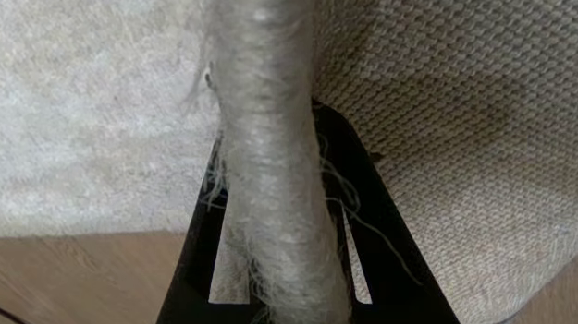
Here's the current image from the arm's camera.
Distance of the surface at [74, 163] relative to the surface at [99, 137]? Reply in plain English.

It's about 5.2 centimeters.

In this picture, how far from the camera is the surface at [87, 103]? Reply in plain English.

I'd estimate 42.2 centimeters.

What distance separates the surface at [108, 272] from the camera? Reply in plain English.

64.4 centimeters from the camera.

